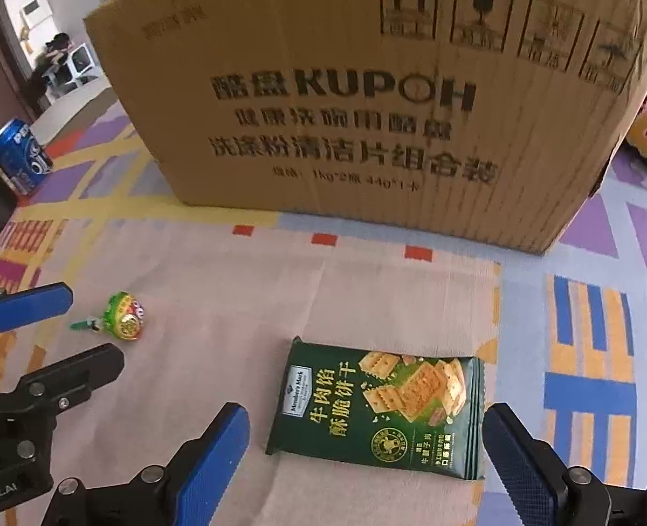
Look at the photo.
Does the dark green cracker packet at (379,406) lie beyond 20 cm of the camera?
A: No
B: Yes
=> A: No
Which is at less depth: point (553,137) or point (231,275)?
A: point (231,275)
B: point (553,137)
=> B: point (553,137)
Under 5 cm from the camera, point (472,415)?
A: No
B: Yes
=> A: No
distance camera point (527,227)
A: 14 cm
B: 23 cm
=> A: 14 cm
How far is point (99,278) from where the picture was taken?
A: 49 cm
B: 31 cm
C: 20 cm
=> C: 20 cm
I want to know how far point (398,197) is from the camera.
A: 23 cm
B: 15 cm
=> B: 15 cm
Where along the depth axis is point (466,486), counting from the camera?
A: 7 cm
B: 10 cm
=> B: 10 cm
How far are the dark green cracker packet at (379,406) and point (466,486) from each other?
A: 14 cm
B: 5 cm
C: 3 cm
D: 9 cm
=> B: 5 cm
